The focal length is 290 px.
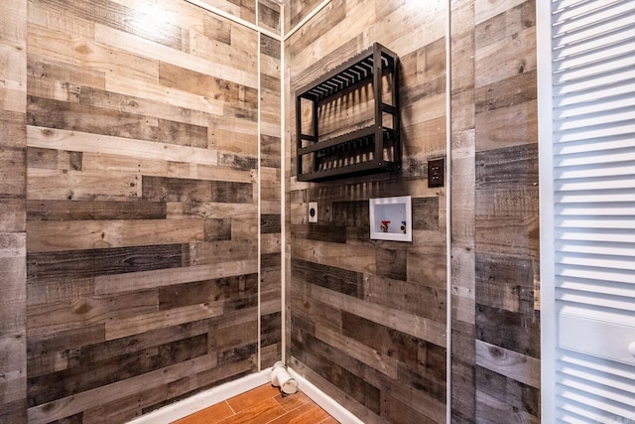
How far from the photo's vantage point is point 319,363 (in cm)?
183

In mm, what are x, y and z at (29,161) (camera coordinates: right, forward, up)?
(-1313, 1339, 231)

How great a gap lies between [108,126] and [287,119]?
1.05 m

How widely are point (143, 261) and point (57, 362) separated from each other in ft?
1.86

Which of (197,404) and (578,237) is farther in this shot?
(197,404)

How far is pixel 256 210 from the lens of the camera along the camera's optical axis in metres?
1.99

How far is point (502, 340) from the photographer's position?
1.04 meters

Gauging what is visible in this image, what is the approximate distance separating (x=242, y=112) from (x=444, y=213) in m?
1.42

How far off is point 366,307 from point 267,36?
1.89 m

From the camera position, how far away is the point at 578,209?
87 cm

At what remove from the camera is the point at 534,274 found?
3.18ft

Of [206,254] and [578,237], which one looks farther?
[206,254]

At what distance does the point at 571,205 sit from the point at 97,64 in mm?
2104

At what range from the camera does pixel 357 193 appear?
1579 mm

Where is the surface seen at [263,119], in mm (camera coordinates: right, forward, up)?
(-372, 2021, 635)

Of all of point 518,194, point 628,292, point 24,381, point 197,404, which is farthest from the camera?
point 197,404

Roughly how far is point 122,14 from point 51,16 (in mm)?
305

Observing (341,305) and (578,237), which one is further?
(341,305)

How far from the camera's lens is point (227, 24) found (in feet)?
6.09

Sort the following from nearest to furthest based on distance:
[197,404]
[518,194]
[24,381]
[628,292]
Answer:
[628,292], [518,194], [24,381], [197,404]

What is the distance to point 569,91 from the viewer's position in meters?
0.89

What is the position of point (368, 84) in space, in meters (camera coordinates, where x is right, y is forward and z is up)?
(0.27, 1.53, 0.66)

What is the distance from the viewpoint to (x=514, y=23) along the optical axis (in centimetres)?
101
